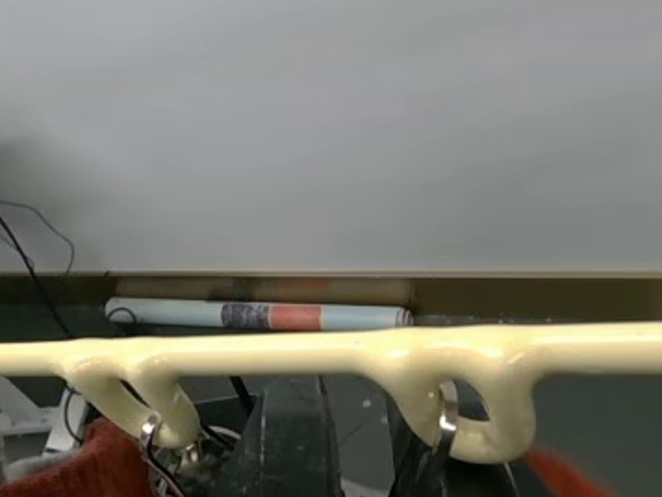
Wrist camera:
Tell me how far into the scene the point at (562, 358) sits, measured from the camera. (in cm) 6.4 cm.
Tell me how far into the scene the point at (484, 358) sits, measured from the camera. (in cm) 6.6 cm.
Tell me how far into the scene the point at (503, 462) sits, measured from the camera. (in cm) 7.1 cm.
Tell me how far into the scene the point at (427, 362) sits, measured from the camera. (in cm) 7.0 cm.
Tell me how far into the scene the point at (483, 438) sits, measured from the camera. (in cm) 7.1 cm.
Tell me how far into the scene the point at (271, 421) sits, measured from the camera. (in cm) 7.7 cm.
